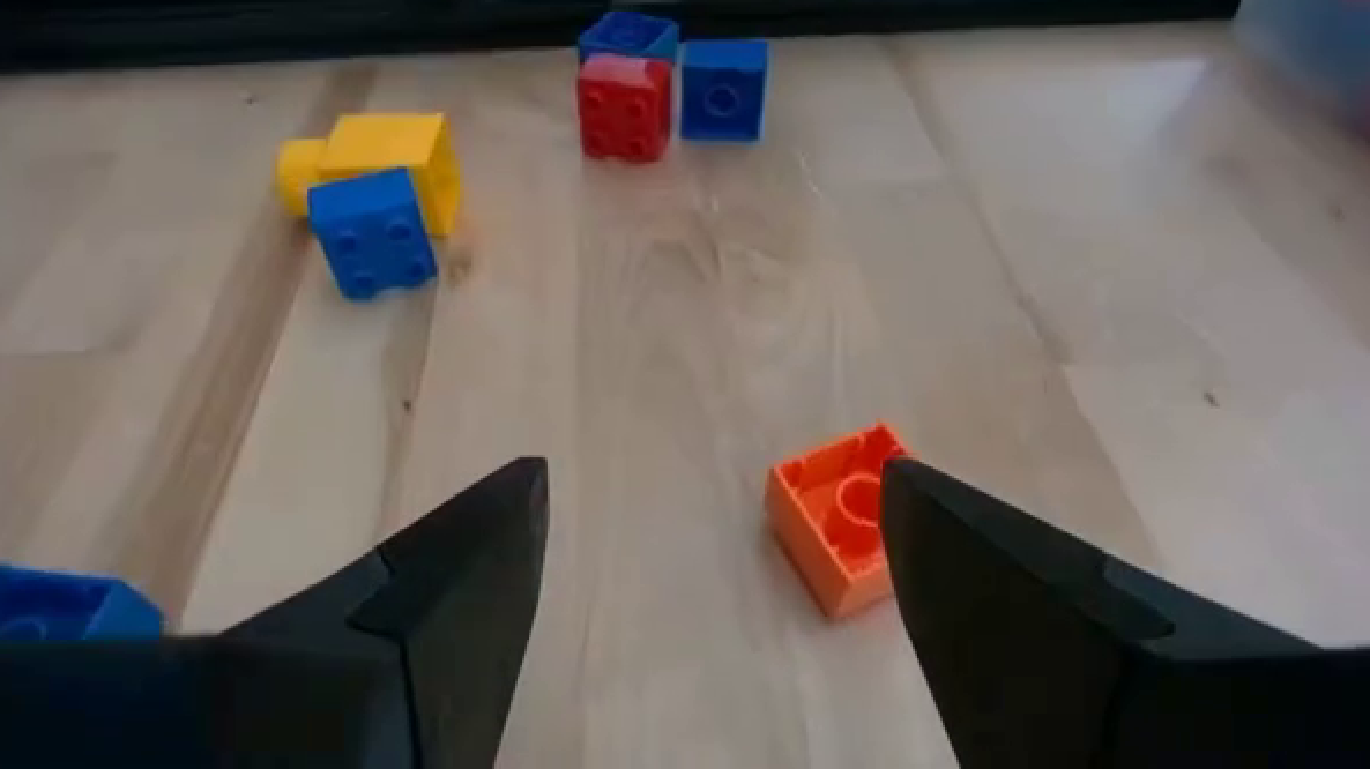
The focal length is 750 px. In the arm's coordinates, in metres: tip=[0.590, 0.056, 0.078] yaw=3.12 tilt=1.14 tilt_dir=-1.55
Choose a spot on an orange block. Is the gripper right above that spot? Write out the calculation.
Orange block: pixel (842, 513)
Spot straight below the gripper: (719, 682)
Gap right in the picture: about 0.028 m
Gap up in the picture: about 0.029 m
Picture right, in the arm's axes = (cos(yaw), sin(yaw)) = (cos(3.12), sin(3.12)) = (-1.000, 0.022)
Picture up, in the arm's axes = (-sin(yaw), cos(yaw)) = (-0.022, -1.000)
Move = gap right * picture right + gap up * picture up = 0.028 * (-1.000, 0.022) + 0.029 * (-0.022, -1.000) = (-0.029, -0.028) m
Target = tip + move = (0.590, 0.056) + (-0.029, -0.028) = (0.561, 0.028) m
Distance to move = sqrt((-0.029)^2 + (-0.028)^2) = 0.040 m
Lined up (within 0.02 m)? 0.040 >= 0.02, so no
